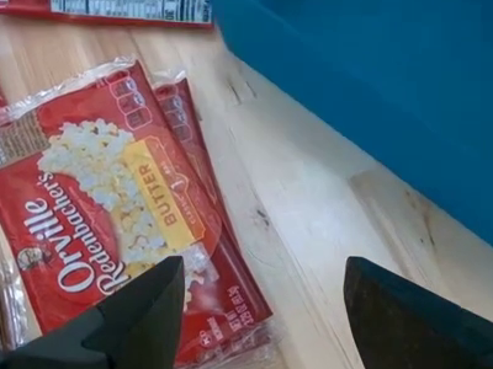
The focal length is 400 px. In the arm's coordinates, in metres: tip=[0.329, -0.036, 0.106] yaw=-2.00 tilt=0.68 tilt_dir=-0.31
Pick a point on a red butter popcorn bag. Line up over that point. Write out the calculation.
Red butter popcorn bag: pixel (107, 217)
Where the gripper would land: (266, 299)
Gap right in the image ≈ -0.079 m
Gap up in the image ≈ 0.041 m
Image right, in the arm's axes = (cos(yaw), sin(yaw)) = (cos(-2.00), sin(-2.00)) = (-0.416, -0.909)
Image up, in the arm's axes = (-sin(yaw), cos(yaw)) = (0.909, -0.416)
Move = gap right × image right + gap up × image up = -0.079 × (-0.416, -0.909) + 0.041 × (0.909, -0.416) = (0.070, 0.055) m
Target = tip + move = (0.329, -0.036) + (0.070, 0.055) = (0.399, 0.019) m
Distance to move = √(0.070² + 0.055²) = 0.089 m
Lined up before moving (within 0.02 m)? 0.089 ≥ 0.02, so no
